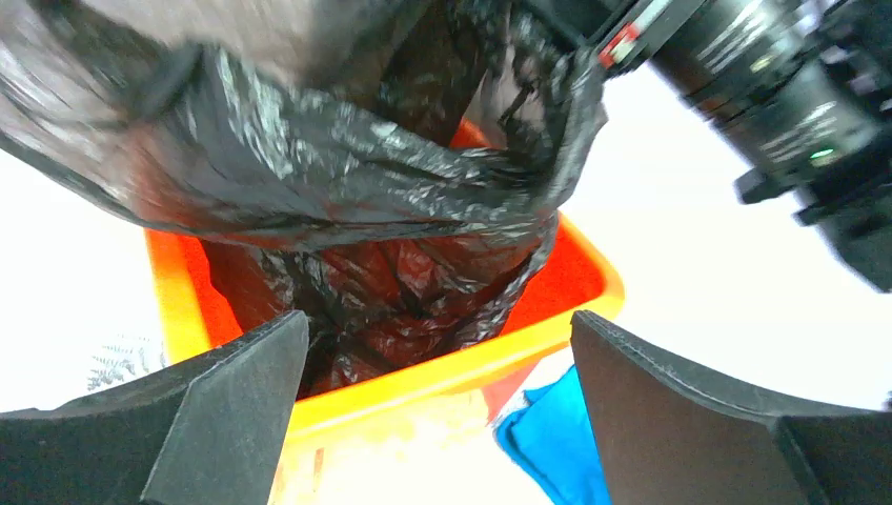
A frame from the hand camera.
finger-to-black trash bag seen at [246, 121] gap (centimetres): 10.5
